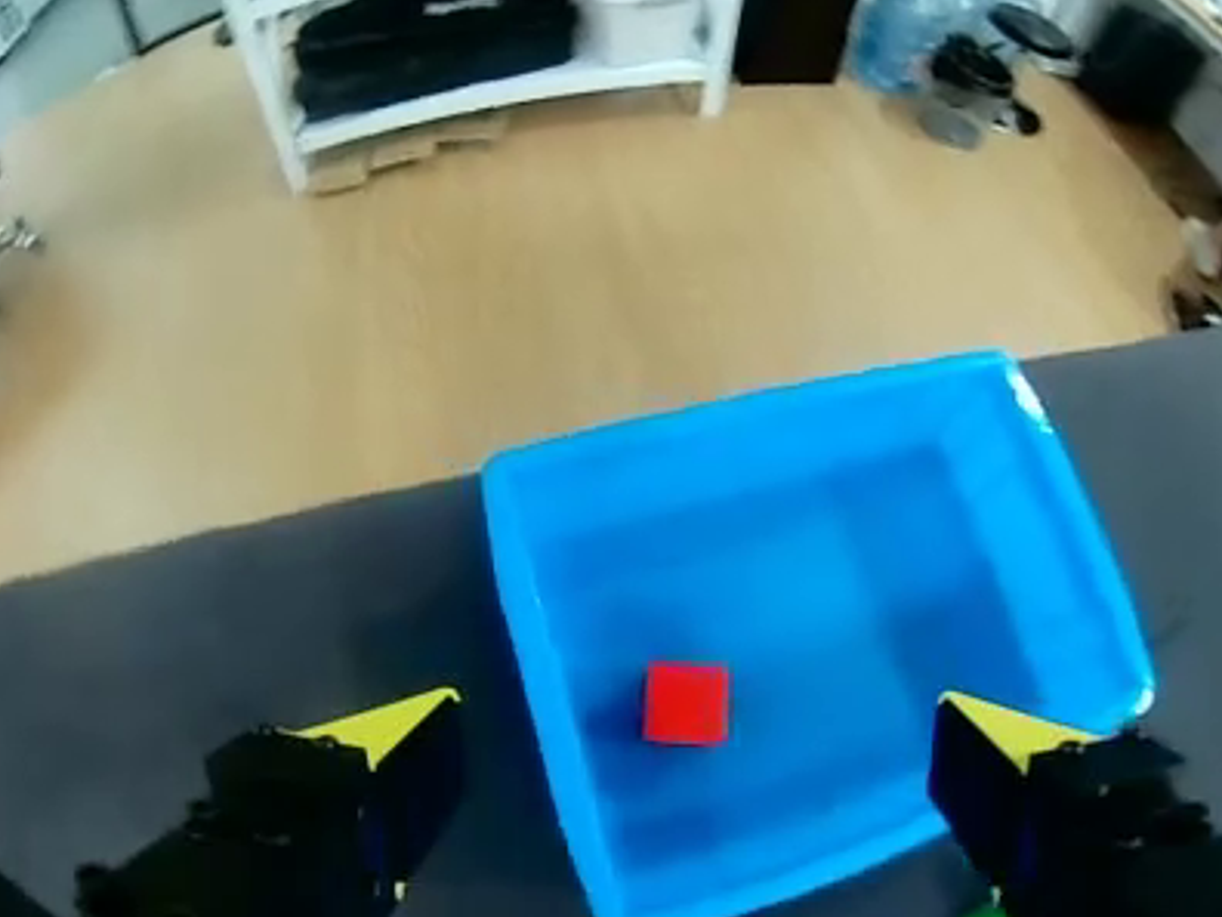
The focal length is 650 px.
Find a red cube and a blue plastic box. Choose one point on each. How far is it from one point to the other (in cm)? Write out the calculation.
Red cube: pixel (683, 690), depth ~ 22.5 cm
Blue plastic box: pixel (874, 541), depth ~ 29.2 cm
Offset in the image plane ~ 9.8 cm
Depth offset = 29.2 - 22.5 = 6.7 cm
Straight-line distance = sqrt(offset in the image plane**2 + depth offset**2) = sqrt(9.8**2 + 6.7**2) = 11.9 cm
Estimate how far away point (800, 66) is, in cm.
159.1
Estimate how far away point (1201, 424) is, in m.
0.360
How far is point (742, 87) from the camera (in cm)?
162.2
